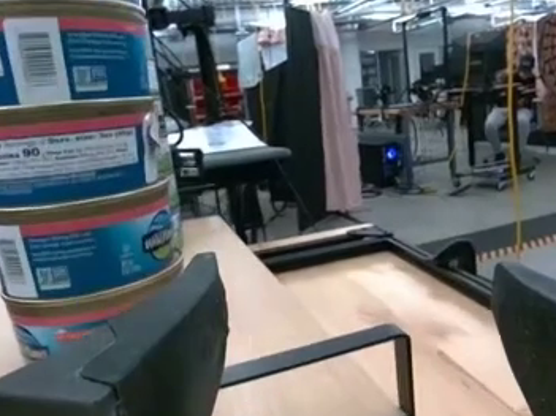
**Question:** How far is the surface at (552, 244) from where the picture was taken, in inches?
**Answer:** 125.6

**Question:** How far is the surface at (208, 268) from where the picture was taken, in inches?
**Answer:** 4.0

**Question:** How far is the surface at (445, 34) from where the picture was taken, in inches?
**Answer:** 202.0

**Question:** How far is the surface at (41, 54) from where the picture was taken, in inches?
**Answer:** 8.1

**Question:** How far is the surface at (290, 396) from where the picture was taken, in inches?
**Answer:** 8.2

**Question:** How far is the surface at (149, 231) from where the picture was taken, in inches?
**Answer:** 9.6

